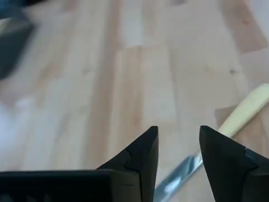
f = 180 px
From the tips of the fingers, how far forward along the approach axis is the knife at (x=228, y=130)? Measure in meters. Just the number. 0.073
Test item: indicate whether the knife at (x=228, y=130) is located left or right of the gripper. right
